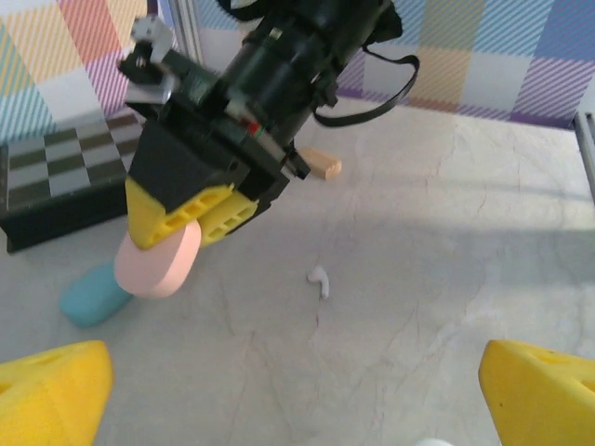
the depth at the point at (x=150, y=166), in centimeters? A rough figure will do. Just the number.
20
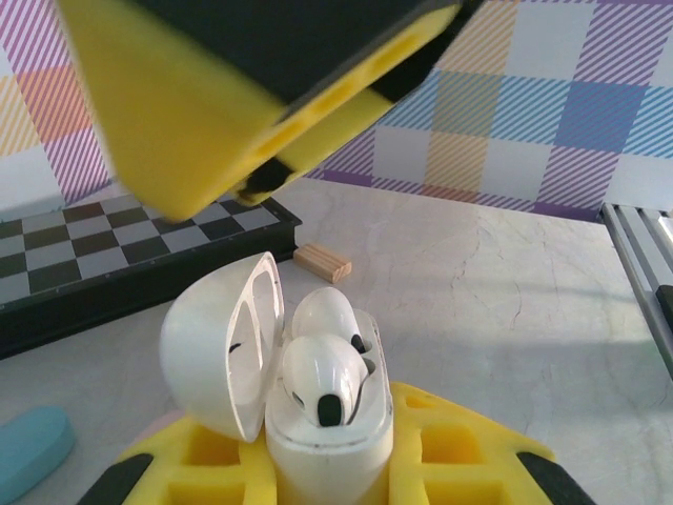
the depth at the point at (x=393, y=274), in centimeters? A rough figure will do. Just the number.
45
